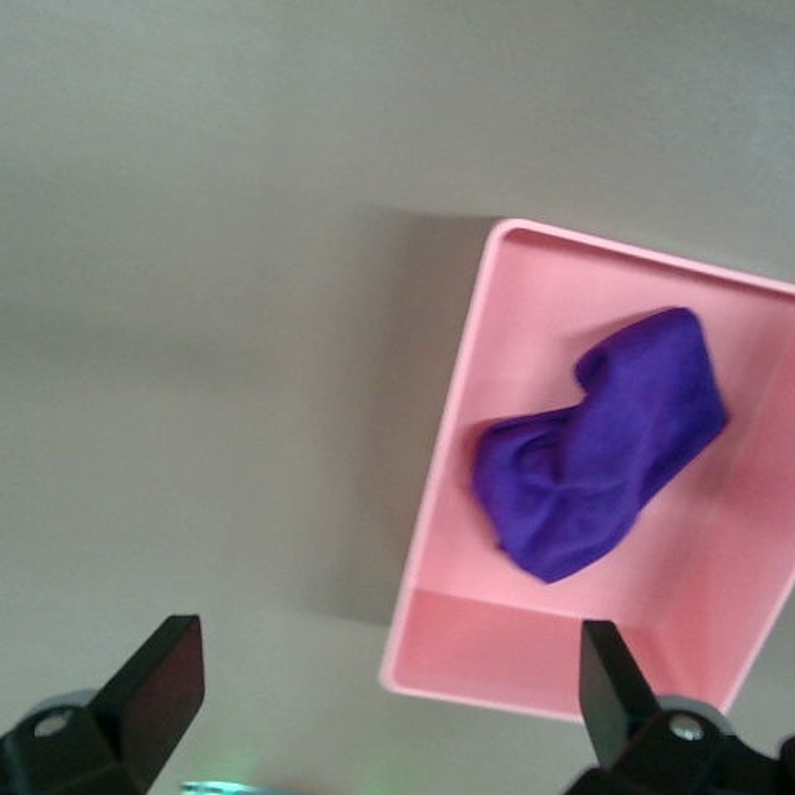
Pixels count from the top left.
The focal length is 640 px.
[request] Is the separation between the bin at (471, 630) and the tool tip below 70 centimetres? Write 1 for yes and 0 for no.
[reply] 1
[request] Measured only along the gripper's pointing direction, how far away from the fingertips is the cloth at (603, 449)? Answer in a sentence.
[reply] That'd be 26.5 centimetres.
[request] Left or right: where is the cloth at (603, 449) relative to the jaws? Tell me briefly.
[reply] right
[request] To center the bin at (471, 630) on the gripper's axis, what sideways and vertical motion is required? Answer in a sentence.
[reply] It's 3.7 centimetres to the right and 15.8 centimetres down in the gripper's frame.
